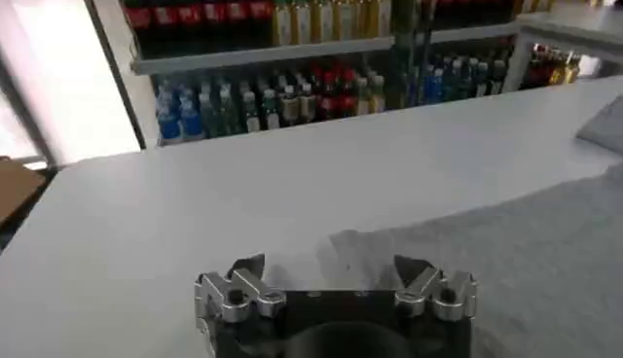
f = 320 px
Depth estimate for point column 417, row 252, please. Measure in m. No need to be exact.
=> 0.24
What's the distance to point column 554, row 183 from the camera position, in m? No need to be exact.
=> 0.30
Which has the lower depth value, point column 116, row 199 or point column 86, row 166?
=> point column 116, row 199
